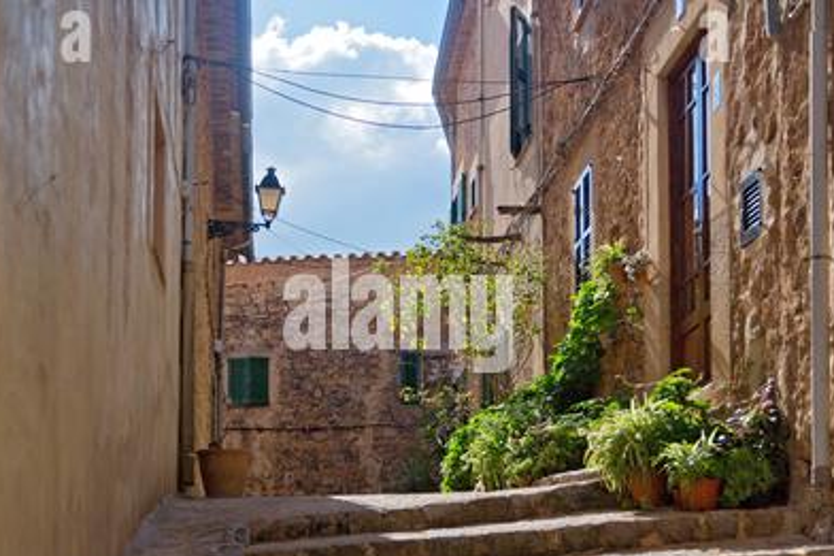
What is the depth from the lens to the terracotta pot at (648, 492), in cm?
652.0
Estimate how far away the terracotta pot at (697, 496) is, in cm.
619.9
